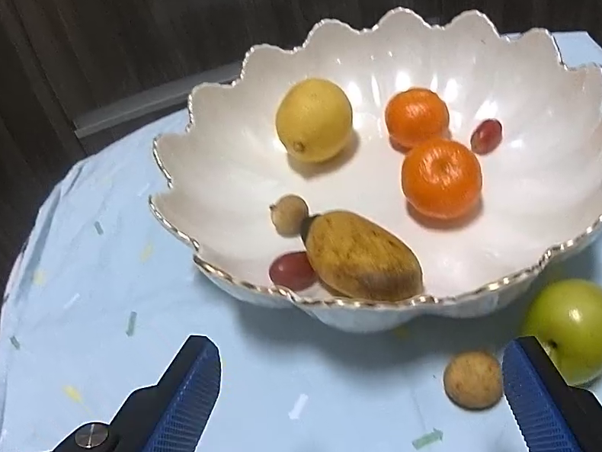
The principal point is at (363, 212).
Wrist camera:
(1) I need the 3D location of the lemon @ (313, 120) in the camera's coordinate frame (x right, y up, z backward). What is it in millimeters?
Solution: (-31, 65, -297)
